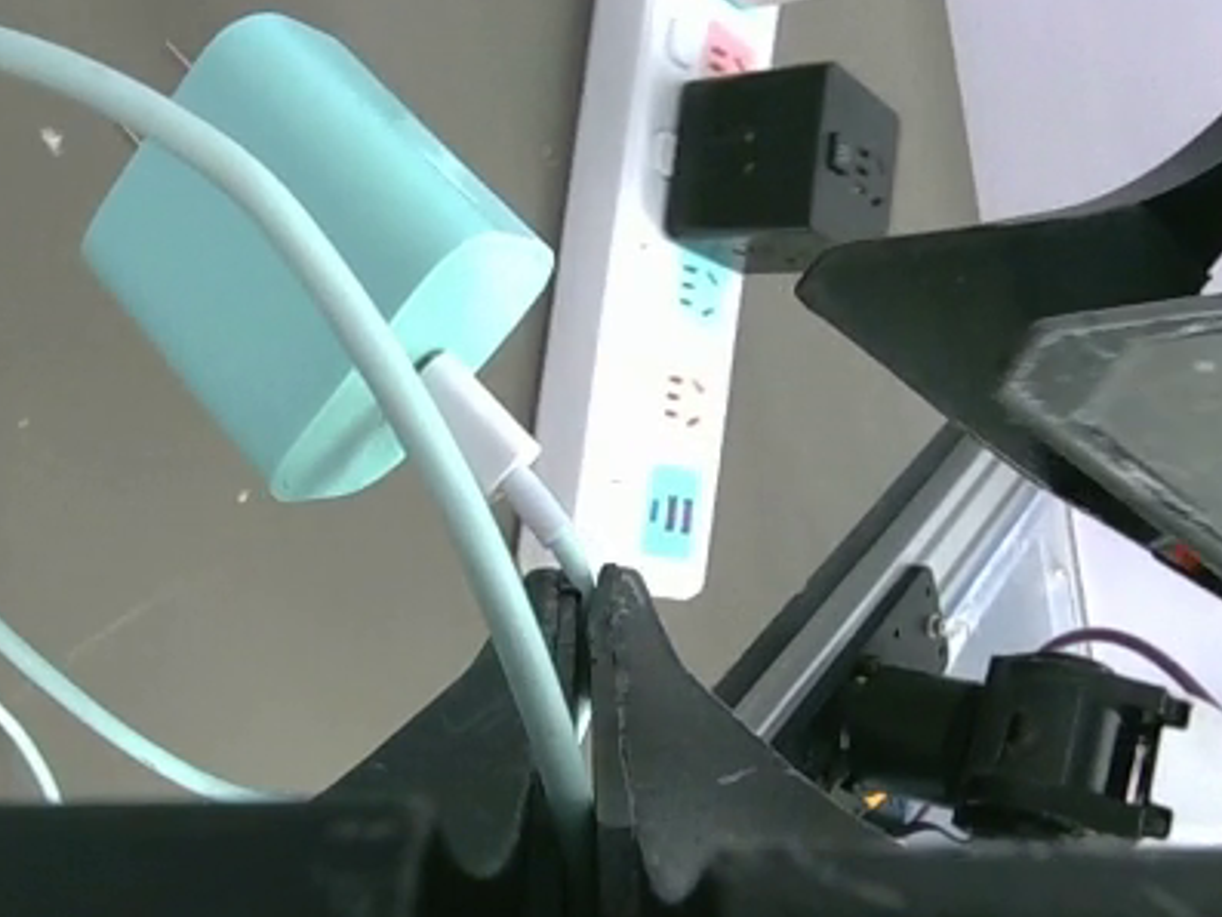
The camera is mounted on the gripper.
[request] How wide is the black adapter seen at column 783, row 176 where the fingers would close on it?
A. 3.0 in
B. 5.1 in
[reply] A
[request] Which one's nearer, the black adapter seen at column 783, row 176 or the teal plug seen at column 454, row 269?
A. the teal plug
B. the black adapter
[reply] A
